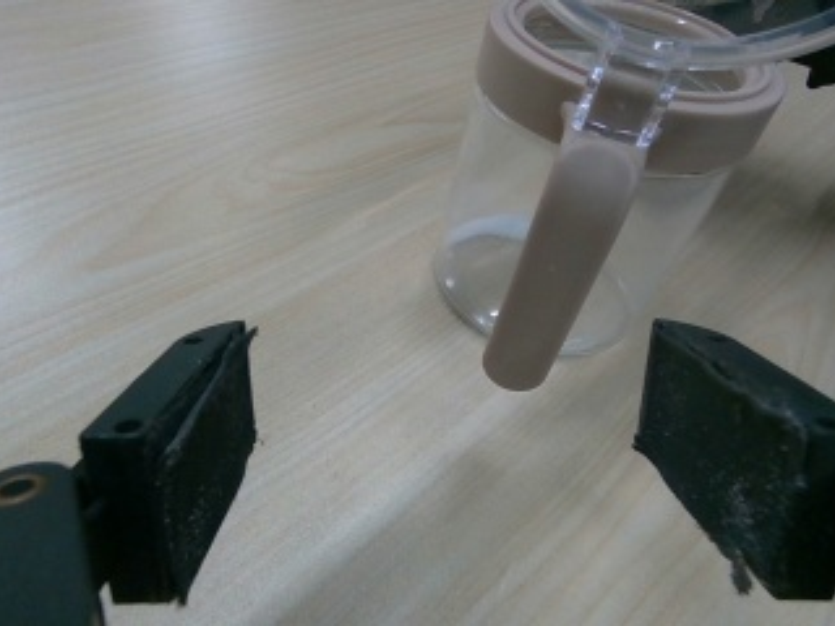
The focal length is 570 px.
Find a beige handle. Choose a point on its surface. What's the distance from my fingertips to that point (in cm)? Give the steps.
Where the fingertips would meet: at (452, 350), depth ≈ 11.4 cm
Beige handle: at (598, 165), depth ≈ 11.6 cm
Forward = object depth - fingertip depth = 11.6 - 11.4 = 0.2 cm
Right of the fingertips ≈ 3.0 cm
Down from the fingertips ≈ -3.8 cm
Straight-line distance = sqrt(forward^2 + right^2 + down^2) = sqrt(0.2^2 + 3.0^2 + (-3.8)^2) = 4.8 cm
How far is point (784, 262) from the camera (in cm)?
25.3
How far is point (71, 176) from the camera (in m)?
0.23
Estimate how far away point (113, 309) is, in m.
0.18
